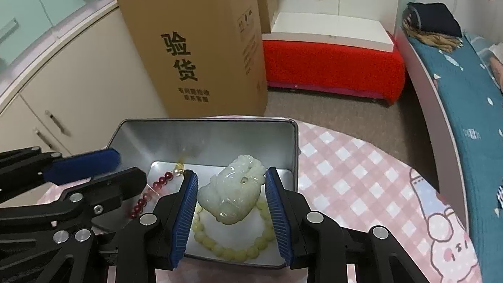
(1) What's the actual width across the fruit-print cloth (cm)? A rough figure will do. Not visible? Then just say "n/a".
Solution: n/a
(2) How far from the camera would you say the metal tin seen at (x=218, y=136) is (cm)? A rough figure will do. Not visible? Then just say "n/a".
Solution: 17
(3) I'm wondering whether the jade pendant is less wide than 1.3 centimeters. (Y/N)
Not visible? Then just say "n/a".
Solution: N
